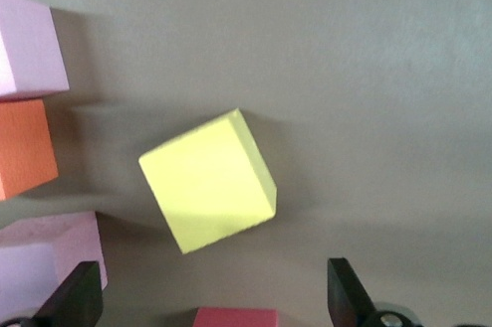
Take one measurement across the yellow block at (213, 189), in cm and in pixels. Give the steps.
True size ≈ 6.3 cm
Endpoints: (187, 132), (234, 232)
Apparent size = √((234 − 187)² + (232 − 132)²) = 110 px
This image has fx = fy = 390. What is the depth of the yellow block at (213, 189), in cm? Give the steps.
Distance = focal length × true size / apparent size = 390 × 6.3 / 110 = 22.3 cm
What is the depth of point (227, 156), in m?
0.215
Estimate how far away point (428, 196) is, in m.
0.263
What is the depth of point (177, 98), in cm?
27.5
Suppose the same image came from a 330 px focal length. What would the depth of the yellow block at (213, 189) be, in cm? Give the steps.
Distance = focal length × true size / apparent size = 330 × 6.3 / 110 = 18.9 cm
